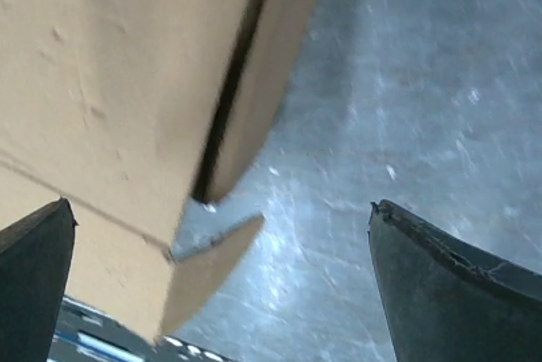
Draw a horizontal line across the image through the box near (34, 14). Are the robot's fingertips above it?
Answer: No
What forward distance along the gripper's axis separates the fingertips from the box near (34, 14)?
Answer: 0.050 meters
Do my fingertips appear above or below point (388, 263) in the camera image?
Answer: Above
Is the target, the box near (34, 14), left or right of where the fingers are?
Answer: Left
